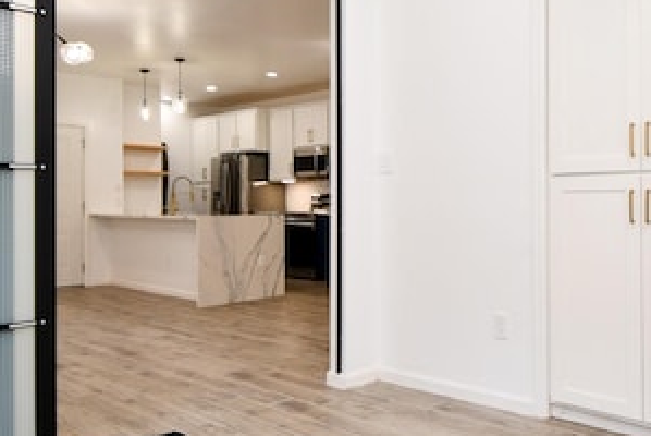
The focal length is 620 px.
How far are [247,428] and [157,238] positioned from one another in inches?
205

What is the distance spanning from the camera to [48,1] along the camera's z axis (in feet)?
8.15

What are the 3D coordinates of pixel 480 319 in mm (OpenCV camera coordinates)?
(825, 530, 3219)

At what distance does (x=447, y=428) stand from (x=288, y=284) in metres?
5.69

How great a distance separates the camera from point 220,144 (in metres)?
10.4

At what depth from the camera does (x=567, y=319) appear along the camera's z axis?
2.88 meters

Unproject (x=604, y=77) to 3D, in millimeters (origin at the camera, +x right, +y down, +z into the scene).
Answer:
(1285, -646, 2703)

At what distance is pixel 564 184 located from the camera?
2.86 m

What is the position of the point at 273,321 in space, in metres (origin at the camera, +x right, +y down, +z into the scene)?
(-0.44, 0.93, 5.78)

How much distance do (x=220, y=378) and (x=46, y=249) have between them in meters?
1.67

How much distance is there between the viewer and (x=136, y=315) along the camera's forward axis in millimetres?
6285

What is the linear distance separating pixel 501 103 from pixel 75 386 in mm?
2880

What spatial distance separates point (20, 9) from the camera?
243cm

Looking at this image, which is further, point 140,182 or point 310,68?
point 140,182

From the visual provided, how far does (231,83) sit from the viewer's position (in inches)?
362

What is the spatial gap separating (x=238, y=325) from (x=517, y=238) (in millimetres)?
3194

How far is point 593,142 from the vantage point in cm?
275

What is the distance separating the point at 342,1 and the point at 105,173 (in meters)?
6.20

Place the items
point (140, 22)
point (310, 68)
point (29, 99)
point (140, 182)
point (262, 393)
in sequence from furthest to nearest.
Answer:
point (140, 182) > point (310, 68) > point (140, 22) > point (262, 393) > point (29, 99)

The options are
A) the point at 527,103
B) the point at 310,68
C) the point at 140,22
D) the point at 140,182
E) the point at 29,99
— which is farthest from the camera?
the point at 140,182

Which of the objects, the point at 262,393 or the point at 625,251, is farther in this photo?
the point at 262,393

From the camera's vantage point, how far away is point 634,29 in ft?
8.47

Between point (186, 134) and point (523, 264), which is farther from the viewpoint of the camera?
point (186, 134)
